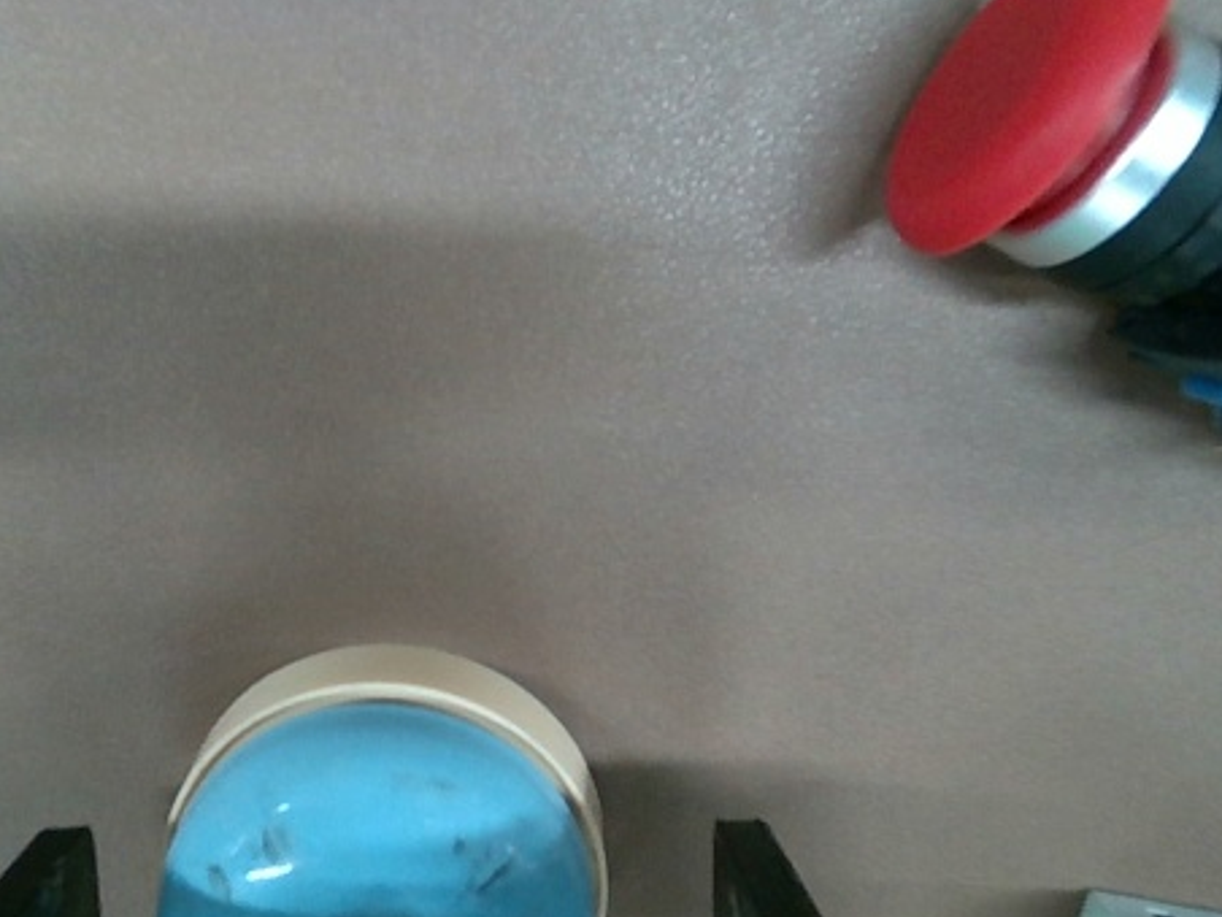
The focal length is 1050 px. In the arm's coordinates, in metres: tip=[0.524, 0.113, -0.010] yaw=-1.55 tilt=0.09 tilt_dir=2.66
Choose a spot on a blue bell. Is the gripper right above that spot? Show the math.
Blue bell: at (382, 877)
Where the gripper would land: (404, 842)
Offset right in the picture: about 0.001 m
Offset up in the picture: about 0.019 m (measured in the arm's xy plane; from this camera angle, the point appears below the landing spot)
Picture right, in the arm's axes = (cos(yaw), sin(yaw)) = (cos(-1.55), sin(-1.55)) = (0.021, -1.000)
Picture up, in the arm's axes = (-sin(yaw), cos(yaw)) = (1.000, 0.021)
Move = offset right * picture right + offset up * picture up = 0.001 * (0.021, -1.000) + 0.019 * (1.000, 0.021) = (0.019, -0.001) m
New position = tip + move = (0.524, 0.113) + (0.019, -0.001) = (0.543, 0.112) m
Length of the move = sqrt(0.019^2 + (-0.001)^2) = 0.019 m
Lined up (within 0.02 m)? 0.019 < 0.02, so yes
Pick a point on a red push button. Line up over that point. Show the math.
Red push button: at (1063, 117)
Where the gripper would land: (404, 842)
Offset right in the picture: about 0.073 m
Offset up in the picture: about 0.104 m
Picture right, in the arm's axes = (cos(yaw), sin(yaw)) = (cos(-1.55), sin(-1.55)) = (0.021, -1.000)
Picture up, in the arm's axes = (-sin(yaw), cos(yaw)) = (1.000, 0.021)
Move = offset right * picture right + offset up * picture up = 0.073 * (0.021, -1.000) + 0.104 * (1.000, 0.021) = (0.106, -0.071) m
New position = tip + move = (0.524, 0.113) + (0.106, -0.071) = (0.630, 0.042) m
Length of the move = sqrt(0.106^2 + (-0.071)^2) = 0.128 m
Lined up before the move (within 0.02 m)? 0.128 >= 0.02, so no
